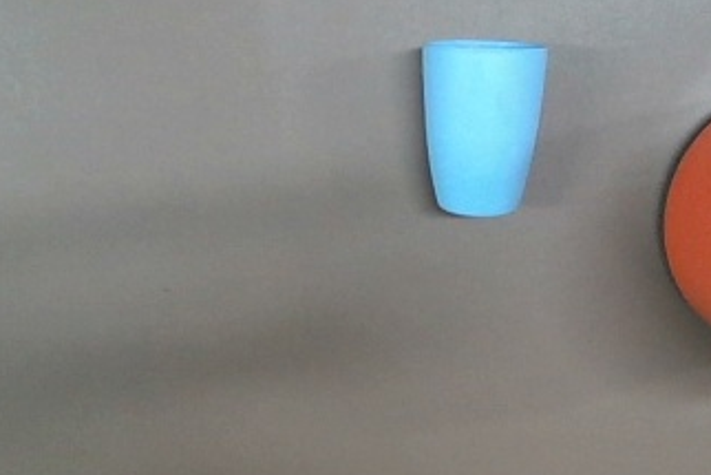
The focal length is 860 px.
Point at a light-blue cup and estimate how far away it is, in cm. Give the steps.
Position in the image: (480, 80)
Edges: (484, 40), (484, 215)
Apparent size = 215 - 40 = 175 px
True size ~ 10.9 cm
Depth = focal length * true size / apparent size = 860 * 10.9 / 175 = 53.6 cm
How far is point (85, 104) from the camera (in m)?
0.58
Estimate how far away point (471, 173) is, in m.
0.53
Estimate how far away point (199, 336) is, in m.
0.62
